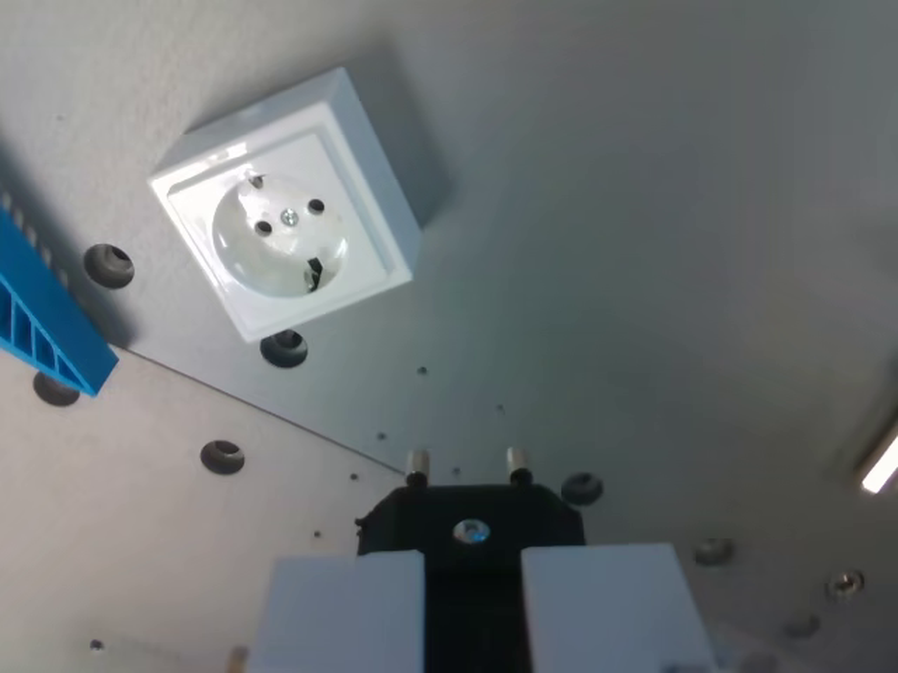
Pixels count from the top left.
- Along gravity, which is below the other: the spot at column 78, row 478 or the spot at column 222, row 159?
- The one that's lower is the spot at column 78, row 478.
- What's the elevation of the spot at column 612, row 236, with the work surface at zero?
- Measured up from the work surface, the spot at column 612, row 236 is at 0.0 cm.
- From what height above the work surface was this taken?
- The lens's height over the work surface is 29.6 cm.
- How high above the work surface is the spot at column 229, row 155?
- The spot at column 229, row 155 is 4.9 cm above the work surface.
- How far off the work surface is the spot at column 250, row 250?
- The spot at column 250, row 250 is 4.2 cm above the work surface.
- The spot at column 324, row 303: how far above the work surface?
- Relative to the work surface, the height of the spot at column 324, row 303 is 5.3 cm.
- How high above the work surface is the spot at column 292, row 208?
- The spot at column 292, row 208 is 3.5 cm above the work surface.
